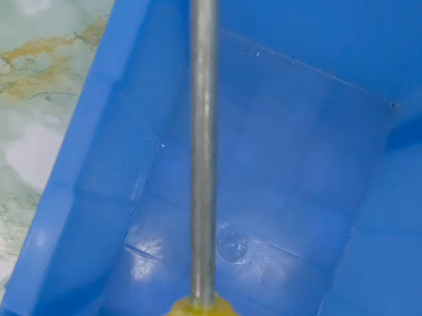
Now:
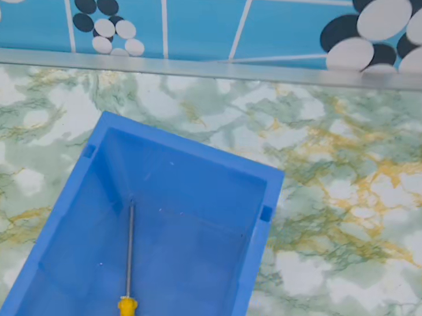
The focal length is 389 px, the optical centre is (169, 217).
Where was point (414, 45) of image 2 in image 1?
out of view
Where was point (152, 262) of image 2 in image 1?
[242, 143]
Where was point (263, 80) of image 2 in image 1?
out of view
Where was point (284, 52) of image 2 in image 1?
out of view
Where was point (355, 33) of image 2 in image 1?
out of view
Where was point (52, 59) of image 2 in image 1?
out of view
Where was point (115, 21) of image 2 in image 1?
out of view
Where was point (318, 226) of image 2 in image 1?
out of view
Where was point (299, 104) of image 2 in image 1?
out of view
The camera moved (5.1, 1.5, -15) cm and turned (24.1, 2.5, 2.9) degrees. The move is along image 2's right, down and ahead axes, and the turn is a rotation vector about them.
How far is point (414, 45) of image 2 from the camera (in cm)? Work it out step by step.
In image 1: out of view, so can't triangulate
Depth: about 47.6 cm
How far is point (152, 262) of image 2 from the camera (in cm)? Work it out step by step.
In image 1: (242, 143)
Lens distortion: small, but non-square pixels can throw off triangulation
Depth: about 38.5 cm
